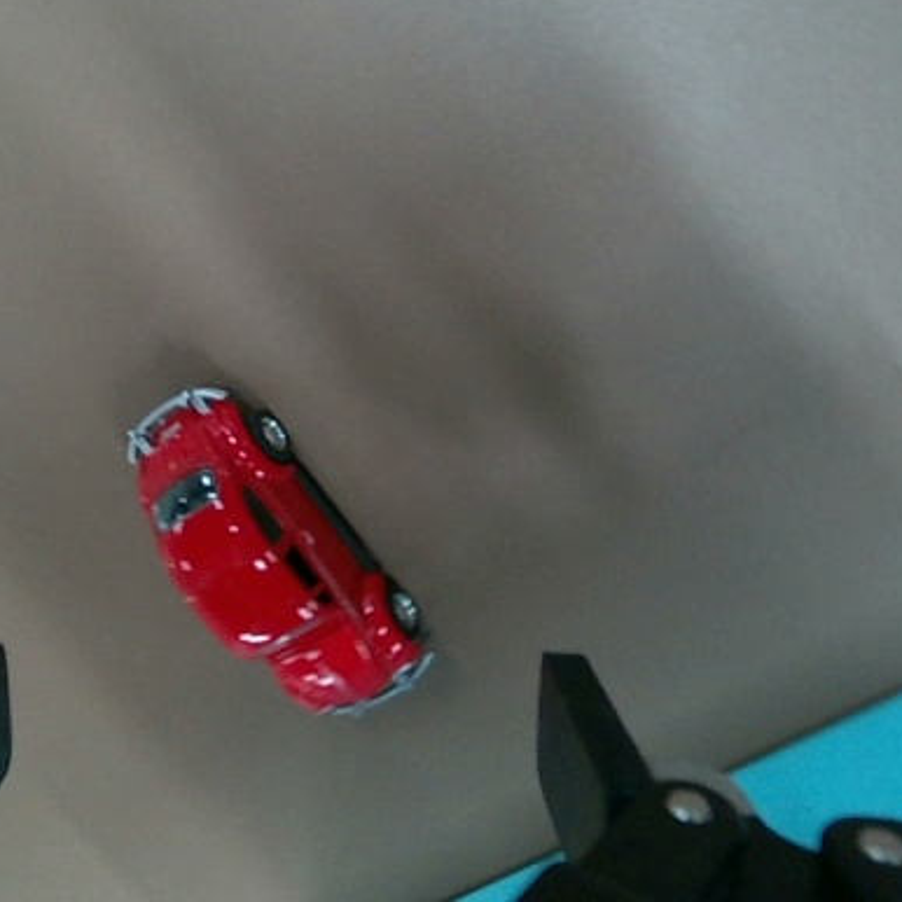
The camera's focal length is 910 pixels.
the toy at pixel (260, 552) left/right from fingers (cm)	left: 1.1
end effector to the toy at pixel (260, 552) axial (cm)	8.8
